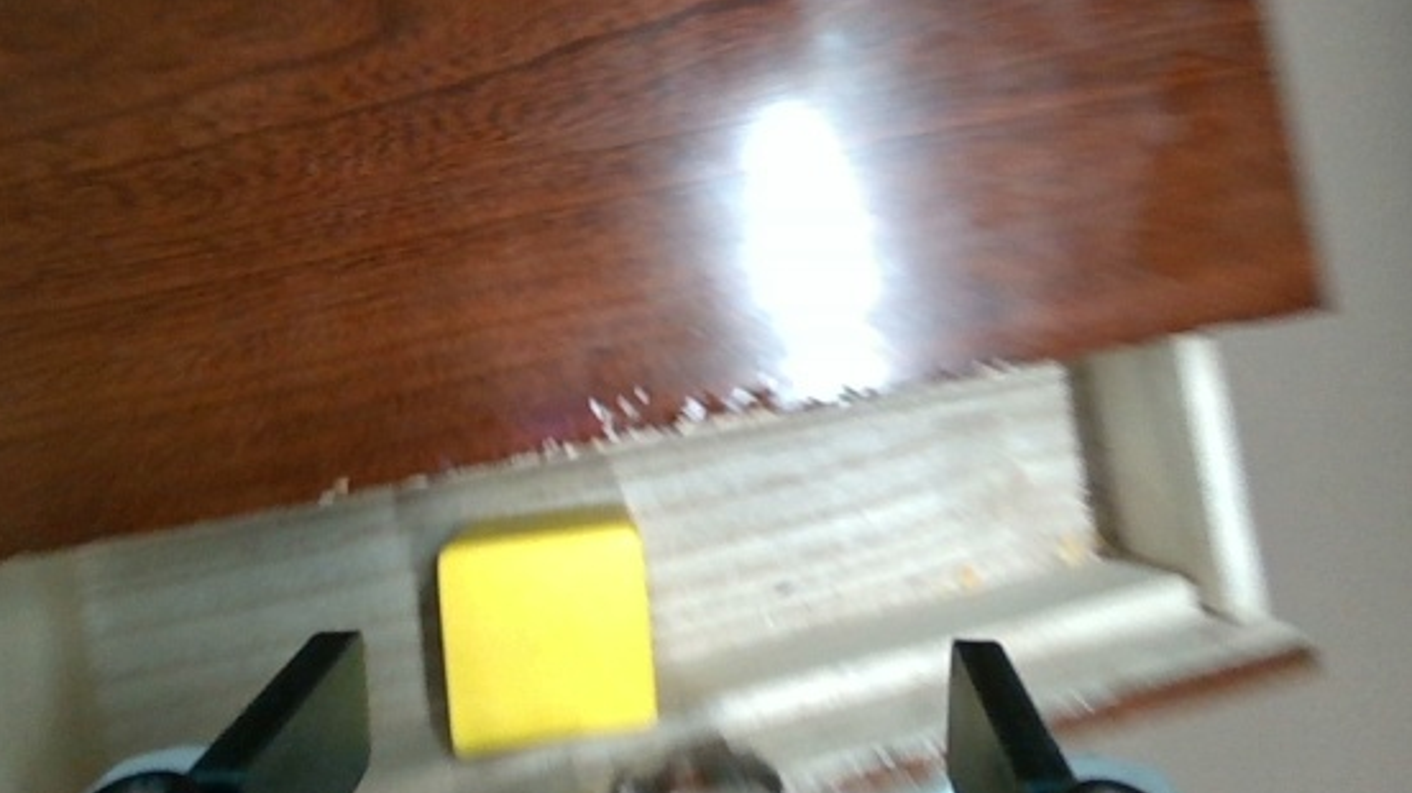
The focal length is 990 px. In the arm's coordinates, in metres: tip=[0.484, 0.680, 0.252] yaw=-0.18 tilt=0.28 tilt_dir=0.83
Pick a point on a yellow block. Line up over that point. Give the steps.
Yellow block: pixel (548, 625)
Going straight down, the gripper lands at: (635, 580)
Gap right in the image ≈ -0.021 m
Gap up in the image ≈ -0.011 m
Image right, in the arm's axes = (cos(yaw), sin(yaw)) = (cos(-0.18), sin(-0.18)) = (0.984, -0.179)
Image up, in the arm's axes = (-sin(yaw), cos(yaw)) = (0.179, 0.984)
Move = gap right × image right + gap up × image up = -0.021 × (0.984, -0.179) + (-0.011) × (0.179, 0.984) = (-0.023, -0.007) m
Target = tip + move = (0.484, 0.680) + (-0.023, -0.007) = (0.461, 0.673) m
Distance to move = √((-0.023)² + (-0.007)²) = 0.024 m
Already lined up (within 0.02 m)? 0.024 ≥ 0.02, so no
